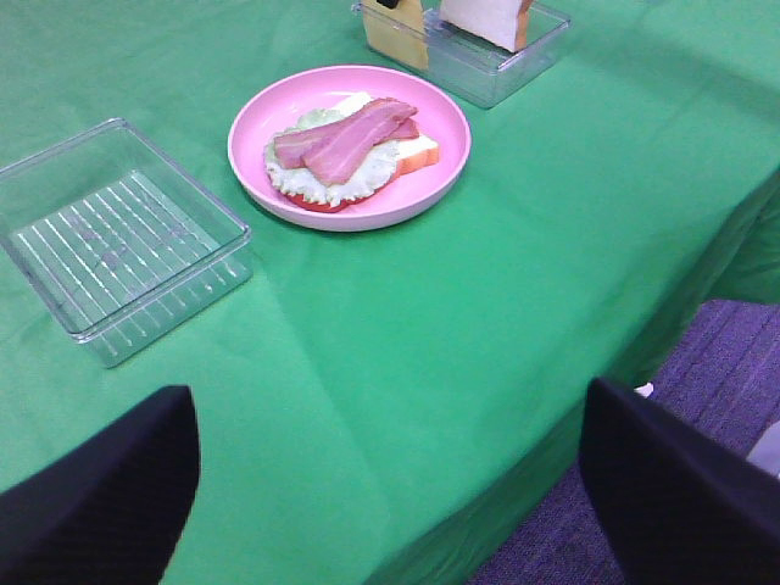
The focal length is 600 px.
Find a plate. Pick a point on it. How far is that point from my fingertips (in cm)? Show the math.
Where the fingertips would meet: at (387, 423), depth ≈ 12.1 cm
Plate: at (285, 100), depth ≈ 57.6 cm
Forward = object depth - fingertip depth = 57.6 - 12.1 = 45.5 cm
Right of the fingertips ≈ -9.7 cm
Down from the fingertips ≈ -19.0 cm
Total distance = √(forward² + right² + down²) = √(45.5² + (-9.7)² + (-19.0)²) = 50.3 cm
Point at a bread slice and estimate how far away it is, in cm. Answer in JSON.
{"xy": [500, 21], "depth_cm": 65.1}
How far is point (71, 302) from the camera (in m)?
0.446
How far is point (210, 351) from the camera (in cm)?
41.9
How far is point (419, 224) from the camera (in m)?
0.497
